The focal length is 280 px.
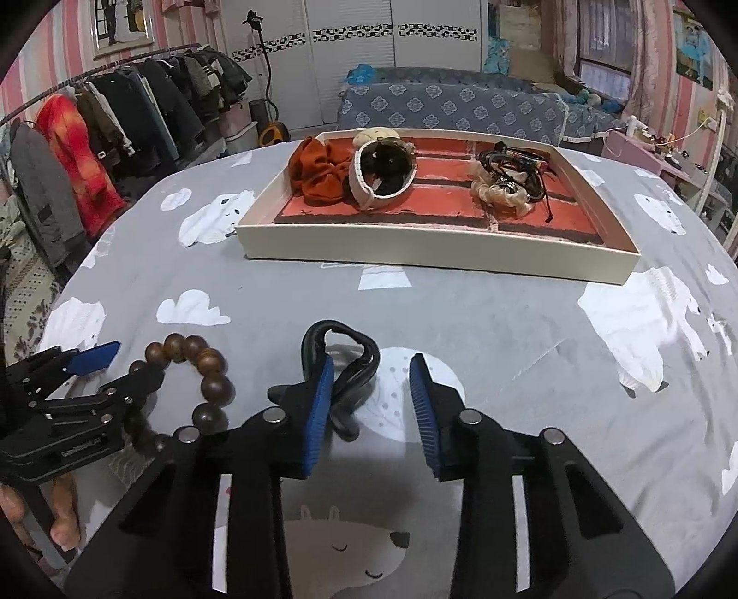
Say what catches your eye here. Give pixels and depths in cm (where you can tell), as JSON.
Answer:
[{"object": "black hair clip", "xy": [352, 369], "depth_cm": 13.9}, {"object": "orange scrunchie", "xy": [318, 173], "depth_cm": 25.9}, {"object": "clothes rack", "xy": [116, 115]}, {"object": "white band", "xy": [369, 194]}, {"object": "cream tray", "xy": [438, 264], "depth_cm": 19.7}]

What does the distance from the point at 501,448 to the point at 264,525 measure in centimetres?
6.0

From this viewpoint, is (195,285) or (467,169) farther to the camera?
(467,169)

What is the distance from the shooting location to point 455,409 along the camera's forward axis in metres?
0.08

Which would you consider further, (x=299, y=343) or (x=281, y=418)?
(x=299, y=343)

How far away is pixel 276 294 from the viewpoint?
0.651ft

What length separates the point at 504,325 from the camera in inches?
6.38

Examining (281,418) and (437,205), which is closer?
(281,418)

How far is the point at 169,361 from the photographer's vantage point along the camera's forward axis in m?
0.16

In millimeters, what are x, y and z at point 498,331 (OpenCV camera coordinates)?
(79, 23, 160)

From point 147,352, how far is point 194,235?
0.516 feet

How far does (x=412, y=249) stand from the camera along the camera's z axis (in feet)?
0.63

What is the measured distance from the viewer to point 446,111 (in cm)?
121.6

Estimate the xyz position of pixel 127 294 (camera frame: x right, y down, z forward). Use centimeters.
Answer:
(-24.9, 0.1, 21.7)

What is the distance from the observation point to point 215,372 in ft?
0.47

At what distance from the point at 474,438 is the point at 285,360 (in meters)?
0.12

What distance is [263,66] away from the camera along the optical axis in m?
2.30

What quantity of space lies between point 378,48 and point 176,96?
7.652 ft
